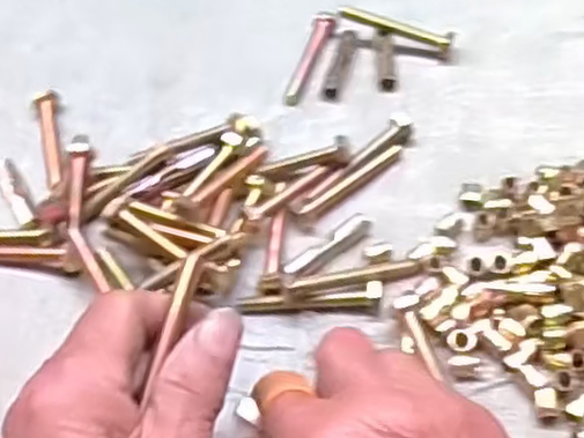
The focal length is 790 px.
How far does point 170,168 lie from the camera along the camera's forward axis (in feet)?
1.31

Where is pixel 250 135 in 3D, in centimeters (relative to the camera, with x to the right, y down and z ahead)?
(-2.1, -4.2, 40.8)

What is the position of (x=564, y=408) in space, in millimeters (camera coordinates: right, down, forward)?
(109, 76, 308)

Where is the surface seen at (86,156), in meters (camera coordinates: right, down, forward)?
(-0.101, -0.031, 0.401)

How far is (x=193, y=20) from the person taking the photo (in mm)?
491

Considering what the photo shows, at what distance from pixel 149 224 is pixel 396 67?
163mm

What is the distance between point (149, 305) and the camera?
10.88 inches

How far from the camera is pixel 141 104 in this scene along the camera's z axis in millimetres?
452

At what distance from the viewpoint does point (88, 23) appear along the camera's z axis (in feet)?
1.62

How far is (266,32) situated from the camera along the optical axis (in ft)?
1.55

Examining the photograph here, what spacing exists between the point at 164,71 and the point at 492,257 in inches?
8.79

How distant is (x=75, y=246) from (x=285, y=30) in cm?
18.5

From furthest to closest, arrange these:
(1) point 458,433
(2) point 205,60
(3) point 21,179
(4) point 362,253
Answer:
(2) point 205,60 > (3) point 21,179 > (4) point 362,253 > (1) point 458,433

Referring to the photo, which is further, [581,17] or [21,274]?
[581,17]

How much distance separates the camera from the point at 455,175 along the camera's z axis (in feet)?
1.29

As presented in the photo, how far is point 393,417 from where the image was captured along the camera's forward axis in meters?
0.25

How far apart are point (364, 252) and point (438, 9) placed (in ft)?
0.56

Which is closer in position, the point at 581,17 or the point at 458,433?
the point at 458,433

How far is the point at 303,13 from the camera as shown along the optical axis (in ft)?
1.57

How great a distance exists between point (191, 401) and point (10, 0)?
1.165 ft

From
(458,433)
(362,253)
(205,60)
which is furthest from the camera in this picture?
(205,60)

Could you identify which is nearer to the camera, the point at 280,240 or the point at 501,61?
the point at 280,240

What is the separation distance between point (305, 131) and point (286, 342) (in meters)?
0.12
